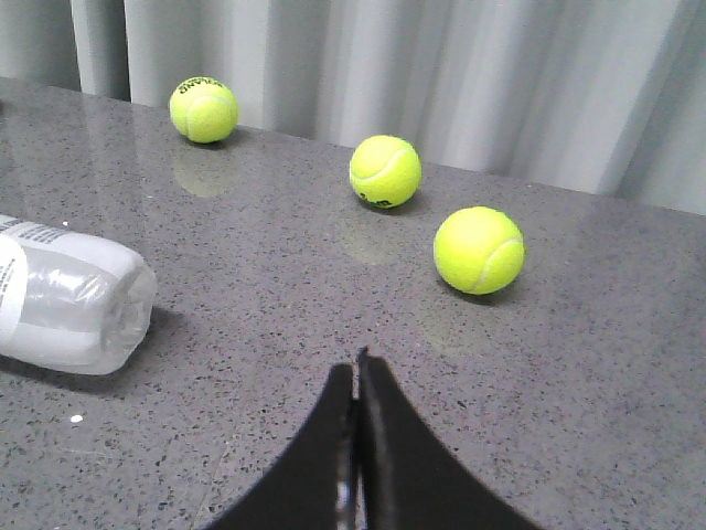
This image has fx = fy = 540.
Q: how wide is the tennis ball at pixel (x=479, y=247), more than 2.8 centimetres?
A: yes
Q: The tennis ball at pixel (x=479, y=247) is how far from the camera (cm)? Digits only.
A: 39.0
